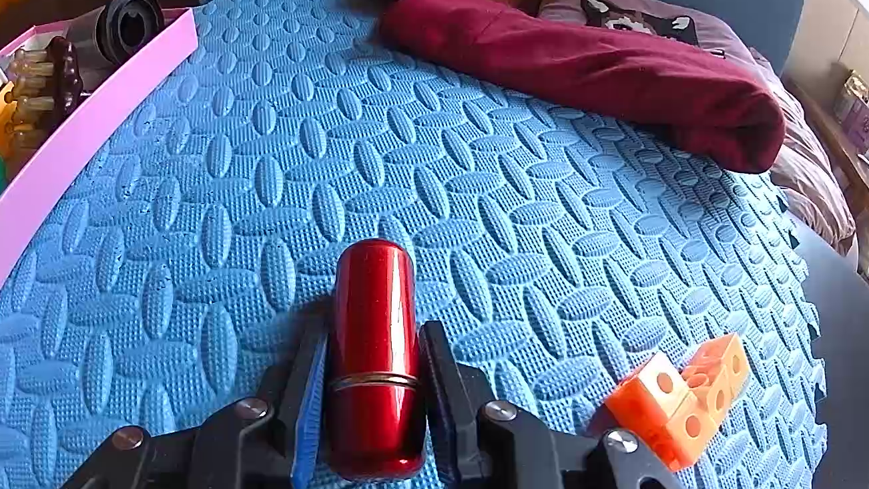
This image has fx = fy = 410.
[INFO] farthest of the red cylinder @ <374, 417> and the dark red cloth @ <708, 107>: dark red cloth
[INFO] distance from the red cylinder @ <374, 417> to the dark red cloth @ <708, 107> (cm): 27
